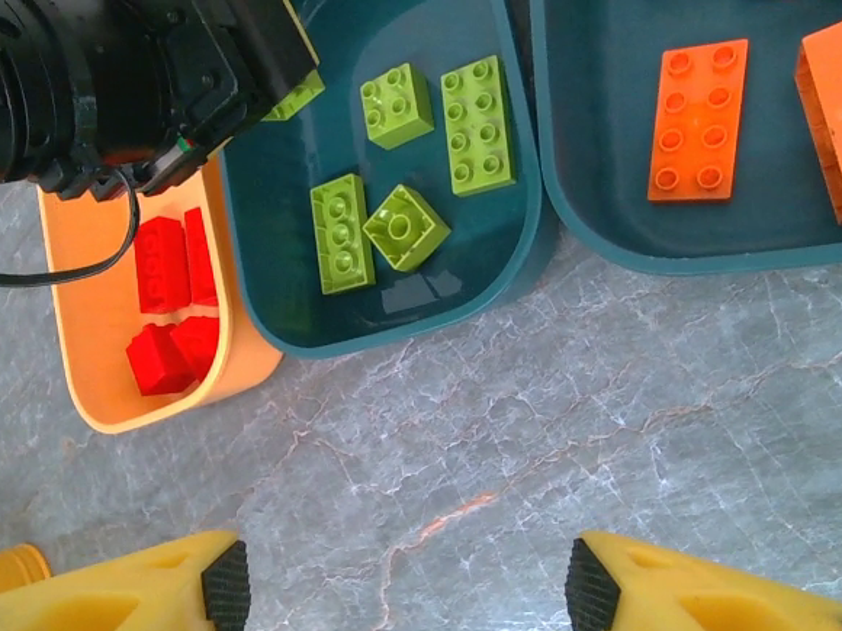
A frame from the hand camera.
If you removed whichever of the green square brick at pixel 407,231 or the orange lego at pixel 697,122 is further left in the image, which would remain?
the orange lego
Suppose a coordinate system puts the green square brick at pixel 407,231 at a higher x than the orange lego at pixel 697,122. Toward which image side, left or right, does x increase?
left
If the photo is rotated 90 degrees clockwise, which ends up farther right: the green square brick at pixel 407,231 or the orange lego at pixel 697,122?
the orange lego
